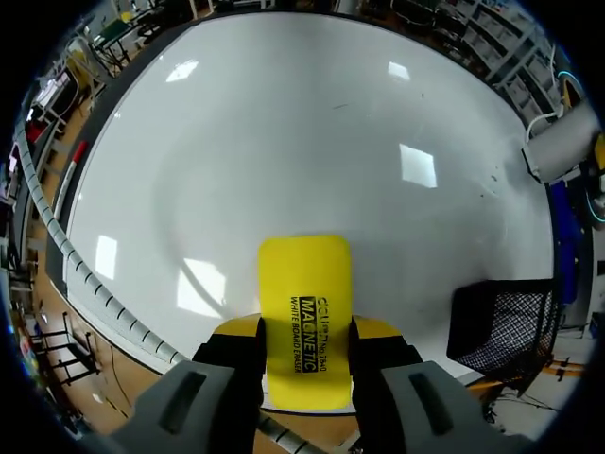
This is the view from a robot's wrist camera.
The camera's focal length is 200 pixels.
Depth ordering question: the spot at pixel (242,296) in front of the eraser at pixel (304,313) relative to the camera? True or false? false
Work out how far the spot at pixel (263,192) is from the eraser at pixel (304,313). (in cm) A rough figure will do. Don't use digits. nine centimetres
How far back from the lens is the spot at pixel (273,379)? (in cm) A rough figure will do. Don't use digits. nine centimetres
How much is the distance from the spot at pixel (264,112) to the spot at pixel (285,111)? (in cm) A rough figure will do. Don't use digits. two centimetres
